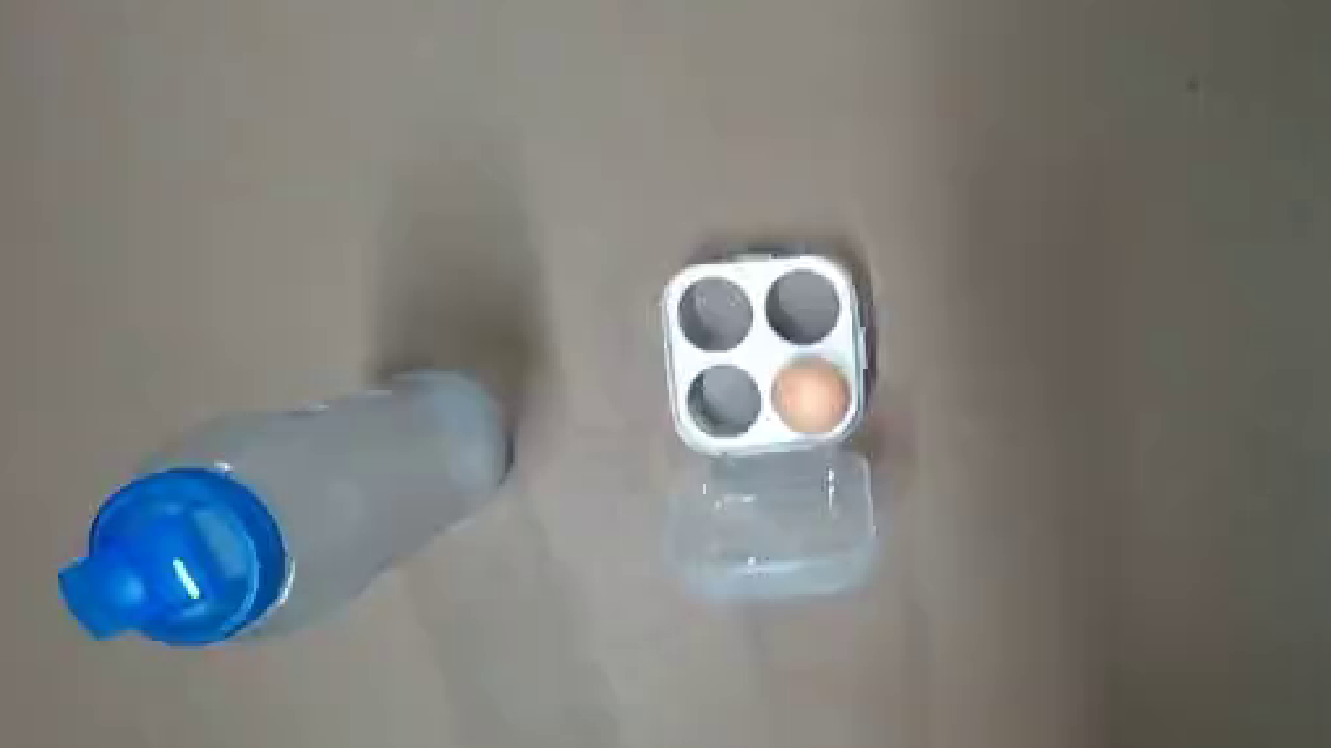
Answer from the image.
[INFO] required jaw opening for the bottle: 0.09 m.
[INFO] depth reading for the bottle: 0.36 m.
